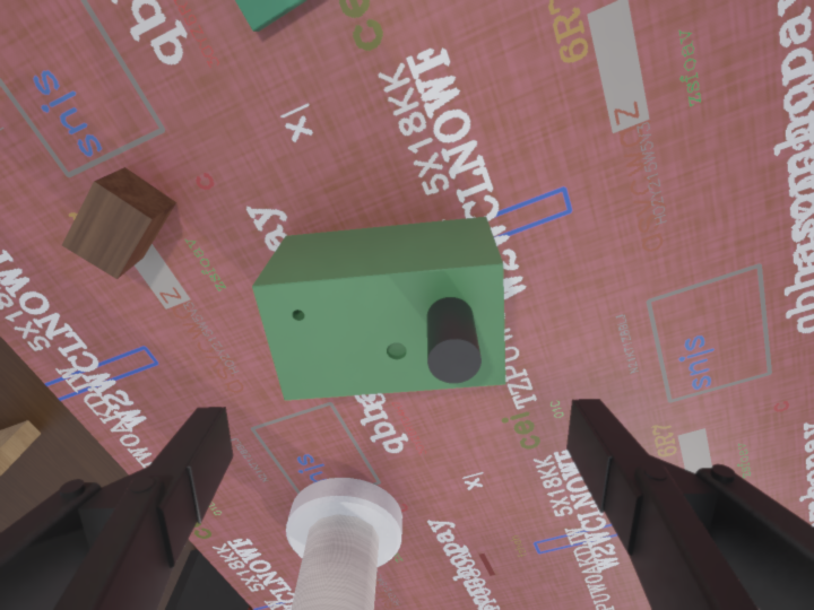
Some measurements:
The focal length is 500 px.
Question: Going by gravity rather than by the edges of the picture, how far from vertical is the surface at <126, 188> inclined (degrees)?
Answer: 0

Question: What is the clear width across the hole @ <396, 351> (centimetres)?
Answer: 1

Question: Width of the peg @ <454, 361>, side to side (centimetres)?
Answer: 2

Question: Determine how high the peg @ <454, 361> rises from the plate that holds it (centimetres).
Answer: 4

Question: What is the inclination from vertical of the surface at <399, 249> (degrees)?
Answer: 0

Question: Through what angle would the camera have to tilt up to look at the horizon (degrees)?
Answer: 62

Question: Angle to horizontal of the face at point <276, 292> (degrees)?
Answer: 0

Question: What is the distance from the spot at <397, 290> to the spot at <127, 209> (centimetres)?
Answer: 15

